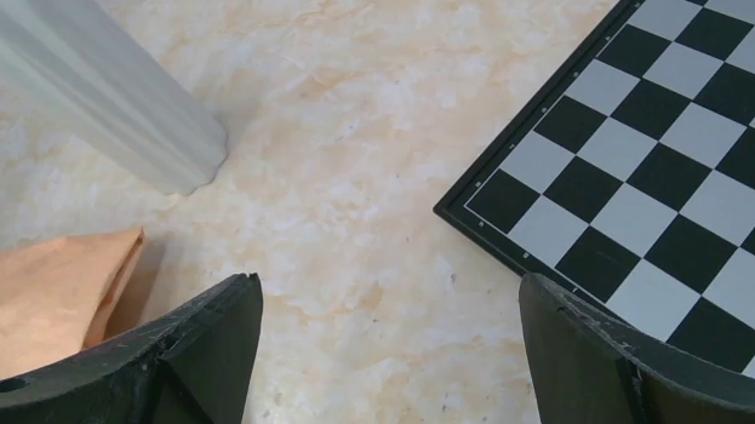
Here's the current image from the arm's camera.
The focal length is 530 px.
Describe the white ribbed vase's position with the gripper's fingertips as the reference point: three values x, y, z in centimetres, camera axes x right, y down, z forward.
-21.7, -13.7, 13.8
